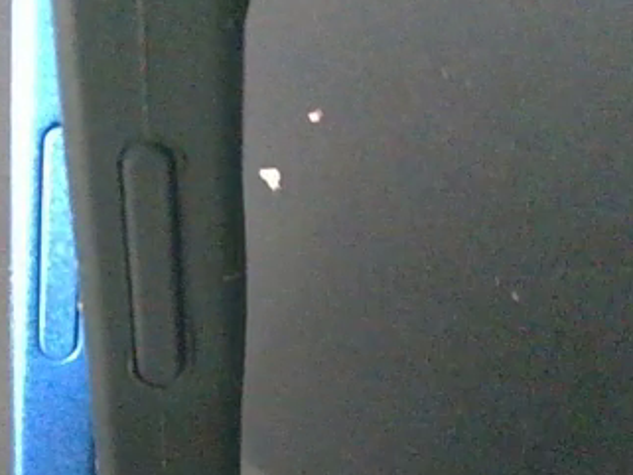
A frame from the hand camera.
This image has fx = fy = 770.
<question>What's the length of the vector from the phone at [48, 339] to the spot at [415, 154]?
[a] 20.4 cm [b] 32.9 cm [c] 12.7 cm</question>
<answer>[c]</answer>
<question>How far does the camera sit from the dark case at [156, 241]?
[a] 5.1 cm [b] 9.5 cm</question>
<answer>[a]</answer>
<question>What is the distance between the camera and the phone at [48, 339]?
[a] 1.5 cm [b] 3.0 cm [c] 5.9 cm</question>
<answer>[c]</answer>
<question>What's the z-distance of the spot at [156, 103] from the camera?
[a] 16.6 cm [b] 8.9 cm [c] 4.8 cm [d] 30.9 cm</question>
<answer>[c]</answer>
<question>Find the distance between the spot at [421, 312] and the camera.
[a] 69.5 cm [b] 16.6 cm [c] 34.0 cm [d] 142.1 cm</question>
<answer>[b]</answer>
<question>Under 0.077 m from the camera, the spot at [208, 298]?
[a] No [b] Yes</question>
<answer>[b]</answer>
